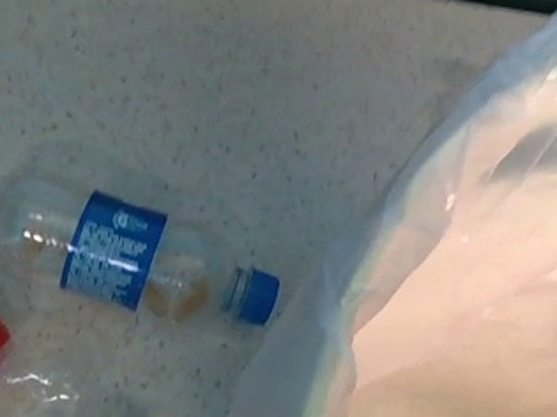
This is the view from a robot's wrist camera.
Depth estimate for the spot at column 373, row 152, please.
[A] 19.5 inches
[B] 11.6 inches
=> A
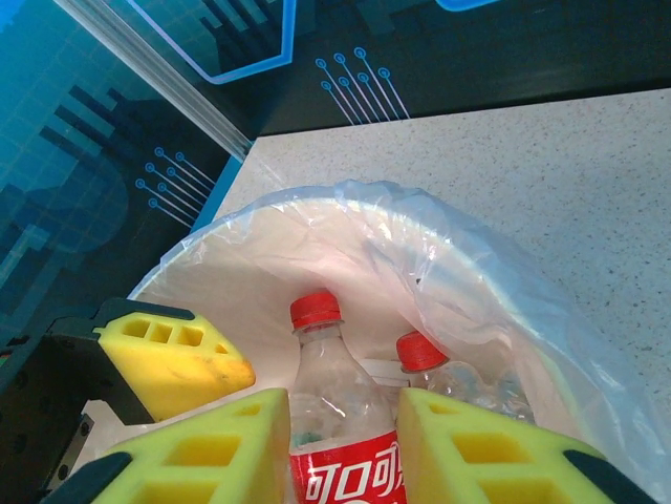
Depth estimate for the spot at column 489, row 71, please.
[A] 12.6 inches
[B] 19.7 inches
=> B
